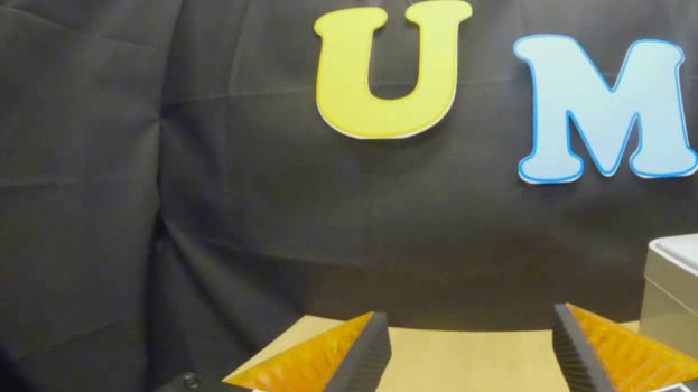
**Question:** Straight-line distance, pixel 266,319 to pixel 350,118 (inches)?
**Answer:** about 24.3 in

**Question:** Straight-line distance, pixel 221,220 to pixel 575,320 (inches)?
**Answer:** about 34.6 in

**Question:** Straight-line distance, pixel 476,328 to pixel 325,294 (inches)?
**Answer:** about 13.8 in

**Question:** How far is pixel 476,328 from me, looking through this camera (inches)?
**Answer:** about 27.9 in

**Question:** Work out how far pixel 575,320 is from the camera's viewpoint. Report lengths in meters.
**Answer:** about 0.115 m

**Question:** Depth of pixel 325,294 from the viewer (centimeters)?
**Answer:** about 81.3 cm

